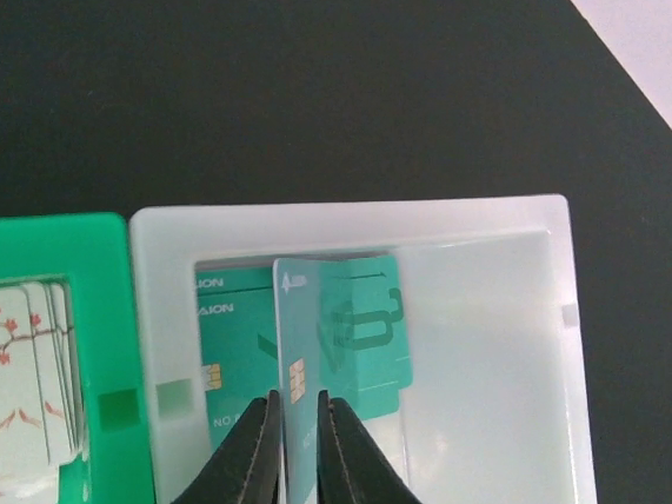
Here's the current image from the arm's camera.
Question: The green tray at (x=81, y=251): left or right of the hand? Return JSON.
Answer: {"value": "left"}

